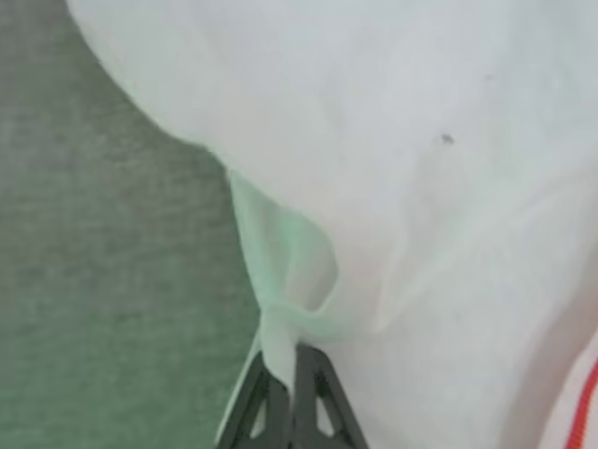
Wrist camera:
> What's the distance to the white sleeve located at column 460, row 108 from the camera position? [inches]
4.9 in from the camera.
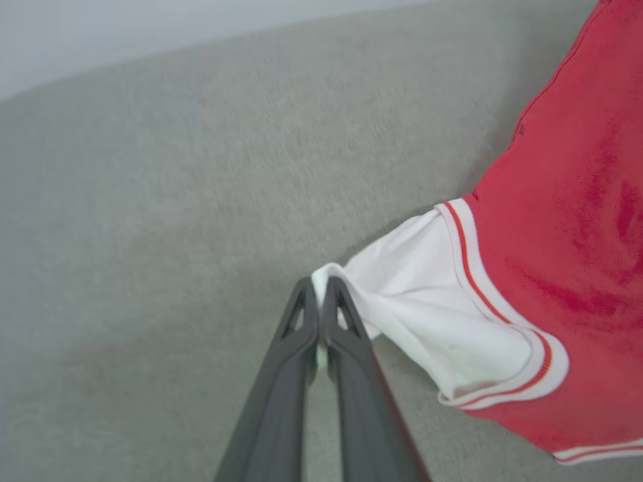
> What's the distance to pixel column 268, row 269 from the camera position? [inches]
8.3 in from the camera.
